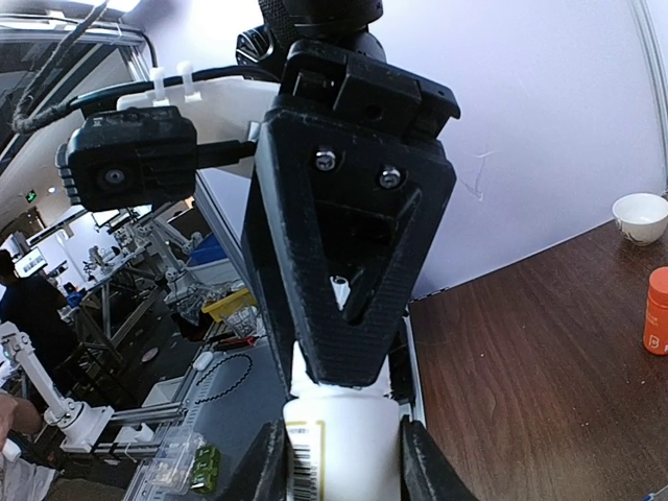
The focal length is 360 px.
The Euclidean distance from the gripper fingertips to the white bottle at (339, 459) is 0.8 in.
